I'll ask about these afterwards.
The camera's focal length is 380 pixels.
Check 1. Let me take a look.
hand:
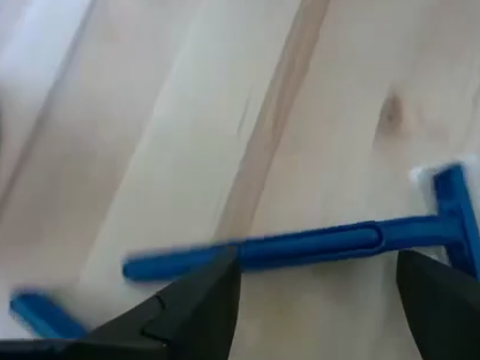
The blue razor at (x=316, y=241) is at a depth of 0.113 m.
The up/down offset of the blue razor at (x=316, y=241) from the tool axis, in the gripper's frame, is 0.005 m up.
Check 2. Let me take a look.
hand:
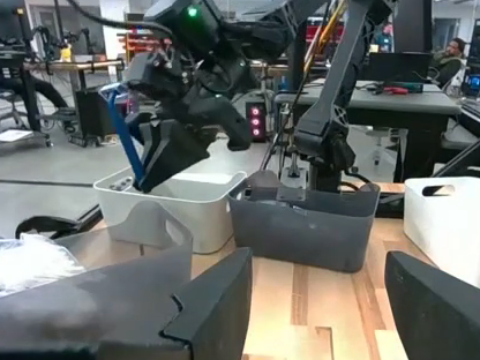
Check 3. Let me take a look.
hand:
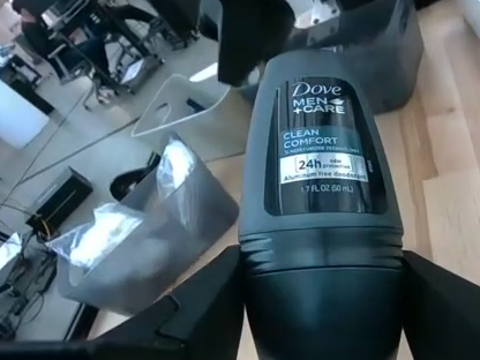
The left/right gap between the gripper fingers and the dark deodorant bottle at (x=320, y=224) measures 0.002 m left.
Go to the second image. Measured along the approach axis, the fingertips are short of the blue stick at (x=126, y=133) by 0.314 m.
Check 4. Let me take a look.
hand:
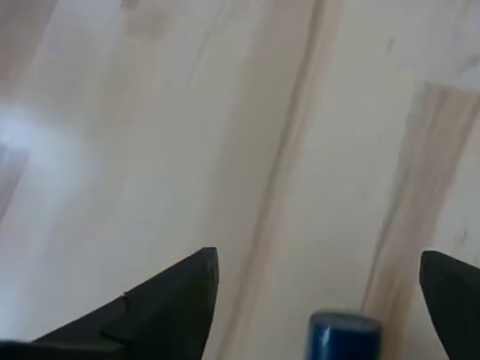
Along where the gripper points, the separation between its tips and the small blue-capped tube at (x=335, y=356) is 0.016 m.
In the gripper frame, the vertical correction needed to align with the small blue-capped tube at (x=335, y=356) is 0.049 m down.
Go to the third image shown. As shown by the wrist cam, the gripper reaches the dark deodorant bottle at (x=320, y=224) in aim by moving up.
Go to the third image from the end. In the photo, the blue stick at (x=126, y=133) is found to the left of the gripper.
